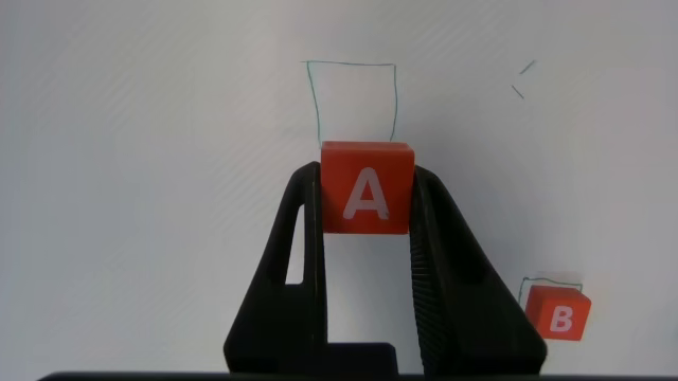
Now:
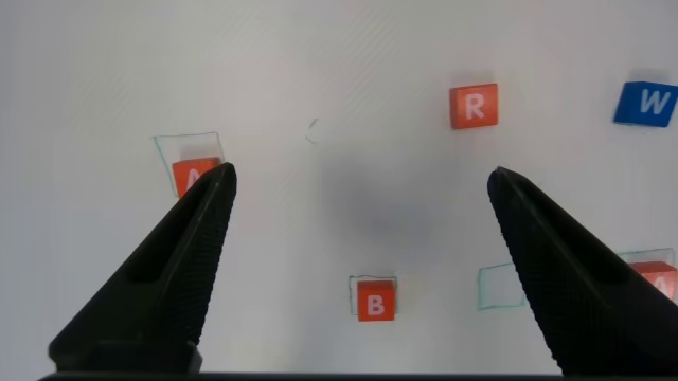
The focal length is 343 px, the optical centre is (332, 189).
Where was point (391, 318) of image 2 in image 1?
[579, 337]
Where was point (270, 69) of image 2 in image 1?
out of view
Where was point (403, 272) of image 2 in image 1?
[592, 279]
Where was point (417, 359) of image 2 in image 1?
out of view
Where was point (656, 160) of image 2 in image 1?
out of view
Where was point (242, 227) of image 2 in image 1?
hidden
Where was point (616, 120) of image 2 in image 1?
out of view
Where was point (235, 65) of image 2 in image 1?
out of view
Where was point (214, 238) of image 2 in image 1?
on the gripper
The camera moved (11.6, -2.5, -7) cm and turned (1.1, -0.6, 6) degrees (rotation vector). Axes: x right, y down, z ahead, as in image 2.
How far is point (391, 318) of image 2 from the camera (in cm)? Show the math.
Same point in image 1: (579, 337)
Lens distortion: small
With the camera's turn undone = (579, 337) rotated by (-1.1, 0.6, -6) degrees = (601, 319)
Shift in x = 601 - 391 = 210 px
Pixels from centre = 601 - 332 = 269 px
Depth = (focal length · move right - pixels from centre · move ahead) / shift = (343 · 11.6 - 269 · (-7)) / 210 = (3978.8 - (-1883)) / 210 = 5861.8 / 210 = 27.9 cm
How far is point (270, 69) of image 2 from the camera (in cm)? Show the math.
Same point in image 1: out of view, so can't triangulate
Estimated depth ≈ 24.8 cm
